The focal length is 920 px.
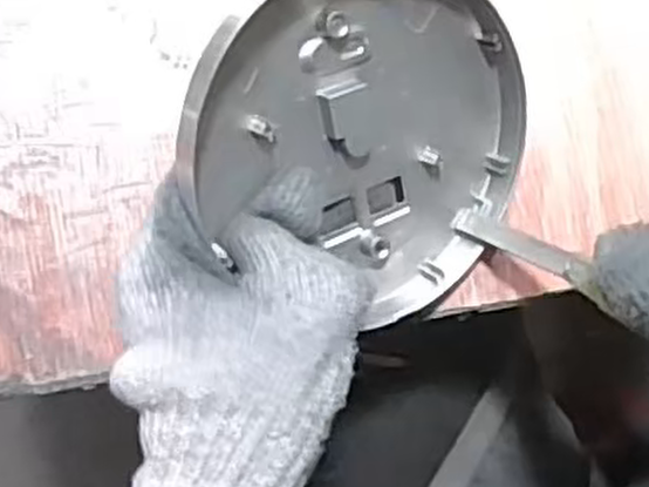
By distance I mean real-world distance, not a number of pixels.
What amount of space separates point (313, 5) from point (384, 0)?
2.8cm

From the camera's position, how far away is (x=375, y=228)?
1.173 feet

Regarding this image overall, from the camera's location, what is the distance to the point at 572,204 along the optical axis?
0.372m

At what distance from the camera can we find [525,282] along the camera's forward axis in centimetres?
37.4

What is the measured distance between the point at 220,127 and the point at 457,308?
0.128 metres

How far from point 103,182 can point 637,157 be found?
0.222m

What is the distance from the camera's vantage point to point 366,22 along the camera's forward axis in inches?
12.88

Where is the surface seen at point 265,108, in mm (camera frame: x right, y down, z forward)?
(-20, -47, 318)

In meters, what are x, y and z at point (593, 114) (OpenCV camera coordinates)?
(0.110, -0.053, 0.370)

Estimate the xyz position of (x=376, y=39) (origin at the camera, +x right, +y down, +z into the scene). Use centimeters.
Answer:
(1.9, -7.4, 33.1)

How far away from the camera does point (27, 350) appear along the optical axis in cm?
39.4

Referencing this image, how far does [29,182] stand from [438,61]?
180 mm

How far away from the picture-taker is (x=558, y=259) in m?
0.335

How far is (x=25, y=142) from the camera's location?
395mm

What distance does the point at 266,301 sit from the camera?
0.979 feet

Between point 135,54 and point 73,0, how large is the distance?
3.7 centimetres

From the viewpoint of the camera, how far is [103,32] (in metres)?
0.390
